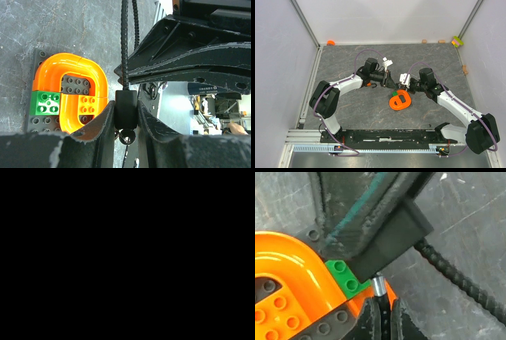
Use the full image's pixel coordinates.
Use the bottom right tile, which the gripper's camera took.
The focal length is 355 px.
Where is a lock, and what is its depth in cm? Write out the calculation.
Pixel: (400, 237)
Endpoints: (350, 268), (421, 213)
Apparent size = √((421 - 350)² + (268 - 213)²) = 90 px
Real size ≈ 3.3 cm
Depth = focal length × real size / apparent size = 355 × 3.3 / 90 = 13.0 cm
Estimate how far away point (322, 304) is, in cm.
25.2
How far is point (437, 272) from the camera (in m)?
0.307
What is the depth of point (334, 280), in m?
0.251
